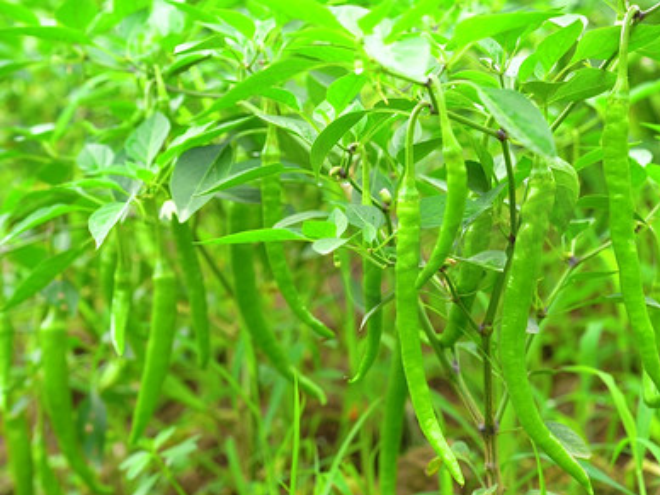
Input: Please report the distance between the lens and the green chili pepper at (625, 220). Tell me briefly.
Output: Somewhere near 58.2 centimetres.
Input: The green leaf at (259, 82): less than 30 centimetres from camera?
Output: No
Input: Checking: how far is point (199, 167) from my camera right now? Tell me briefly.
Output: Close to 69.2 centimetres.
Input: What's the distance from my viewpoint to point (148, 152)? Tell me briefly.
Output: Close to 71.9 centimetres.
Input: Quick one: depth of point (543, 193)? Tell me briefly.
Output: Roughly 58.4 centimetres.
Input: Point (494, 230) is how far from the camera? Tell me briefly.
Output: The camera is 64.8 centimetres from point (494, 230).
